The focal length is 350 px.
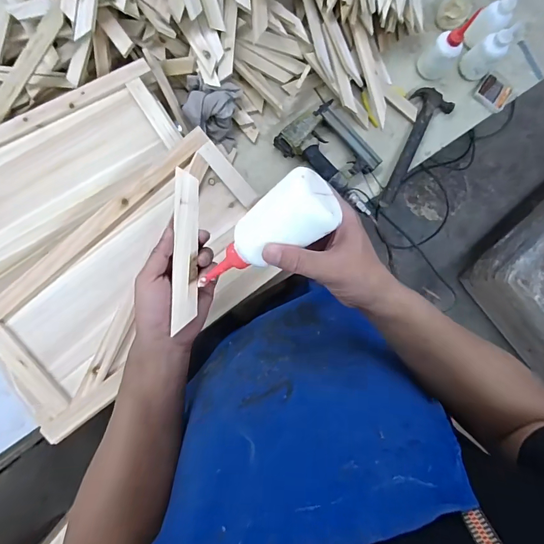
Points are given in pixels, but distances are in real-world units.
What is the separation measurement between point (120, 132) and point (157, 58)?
17.0cm

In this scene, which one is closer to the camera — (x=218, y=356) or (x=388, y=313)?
(x=388, y=313)

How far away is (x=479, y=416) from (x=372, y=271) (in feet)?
0.612

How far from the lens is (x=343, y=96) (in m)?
0.682

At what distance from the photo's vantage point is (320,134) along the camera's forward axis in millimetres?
723

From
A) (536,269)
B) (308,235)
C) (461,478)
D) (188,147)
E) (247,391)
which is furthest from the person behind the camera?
(536,269)

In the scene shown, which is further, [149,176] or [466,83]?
[466,83]

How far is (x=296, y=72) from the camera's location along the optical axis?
0.704m

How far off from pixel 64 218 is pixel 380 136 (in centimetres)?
64.1

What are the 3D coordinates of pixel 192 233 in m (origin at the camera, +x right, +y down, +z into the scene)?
(-0.093, -0.049, 0.421)

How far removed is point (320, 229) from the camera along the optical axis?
0.995 ft

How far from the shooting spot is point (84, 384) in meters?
0.542

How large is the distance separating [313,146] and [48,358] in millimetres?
580

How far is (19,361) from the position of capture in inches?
21.55

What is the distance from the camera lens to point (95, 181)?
617 millimetres

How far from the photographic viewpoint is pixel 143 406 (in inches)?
15.53

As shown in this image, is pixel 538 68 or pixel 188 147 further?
pixel 538 68

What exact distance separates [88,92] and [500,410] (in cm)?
74.9

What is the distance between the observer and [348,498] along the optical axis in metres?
0.227

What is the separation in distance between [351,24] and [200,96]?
1.096 ft

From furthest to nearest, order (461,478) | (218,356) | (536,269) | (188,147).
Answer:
(536,269) → (188,147) → (218,356) → (461,478)

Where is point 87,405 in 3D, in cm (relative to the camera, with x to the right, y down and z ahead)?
(-26.1, 18.6, 53.6)

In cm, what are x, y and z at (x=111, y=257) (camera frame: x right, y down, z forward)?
(-23.9, -2.5, 54.2)
